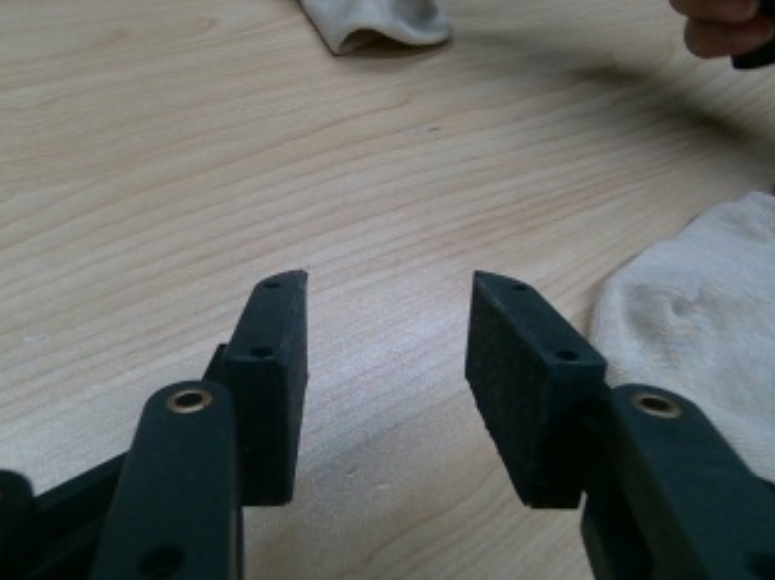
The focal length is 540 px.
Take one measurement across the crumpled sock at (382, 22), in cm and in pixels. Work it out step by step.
Real span: about 6.7 cm
Endpoints: (311, 22), (446, 22)
Span in pixels = 446 - 311 = 135 px
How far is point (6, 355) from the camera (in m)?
0.133
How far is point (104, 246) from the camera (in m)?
0.159
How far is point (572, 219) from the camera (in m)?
0.191
